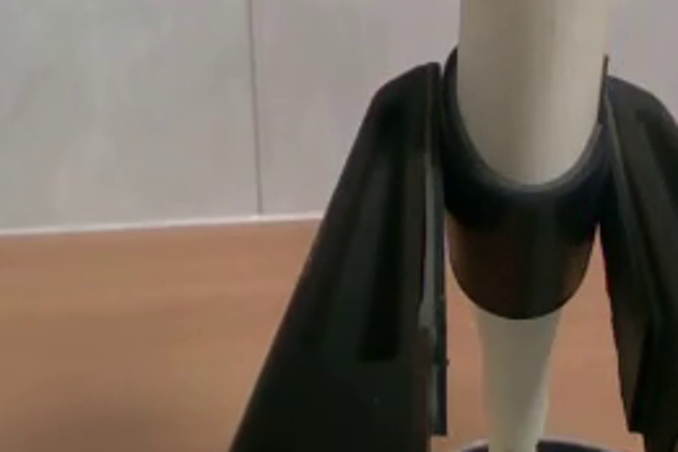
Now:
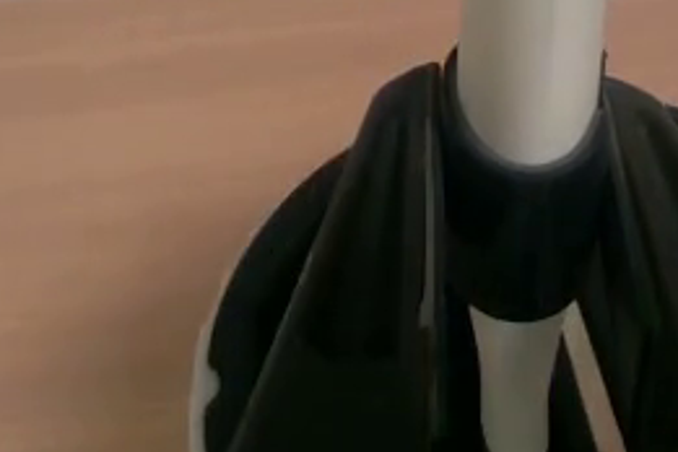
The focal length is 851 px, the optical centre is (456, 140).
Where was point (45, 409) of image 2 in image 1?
out of view
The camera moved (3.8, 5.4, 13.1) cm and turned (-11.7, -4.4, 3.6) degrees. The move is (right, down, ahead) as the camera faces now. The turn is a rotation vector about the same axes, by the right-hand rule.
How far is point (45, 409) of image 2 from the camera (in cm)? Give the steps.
Match in image 1: out of view, so can't triangulate
Depth ≈ 35.2 cm
